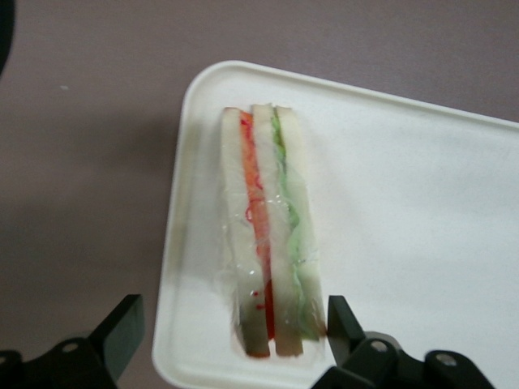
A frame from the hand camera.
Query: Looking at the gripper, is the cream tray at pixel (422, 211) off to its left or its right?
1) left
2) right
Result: 2
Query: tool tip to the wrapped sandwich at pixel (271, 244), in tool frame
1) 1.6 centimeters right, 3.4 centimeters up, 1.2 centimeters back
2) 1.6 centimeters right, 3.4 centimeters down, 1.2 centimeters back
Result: 1
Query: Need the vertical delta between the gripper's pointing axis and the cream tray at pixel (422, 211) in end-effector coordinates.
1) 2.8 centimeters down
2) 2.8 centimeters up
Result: 2
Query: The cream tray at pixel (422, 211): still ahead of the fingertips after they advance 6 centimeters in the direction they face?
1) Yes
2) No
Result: 1
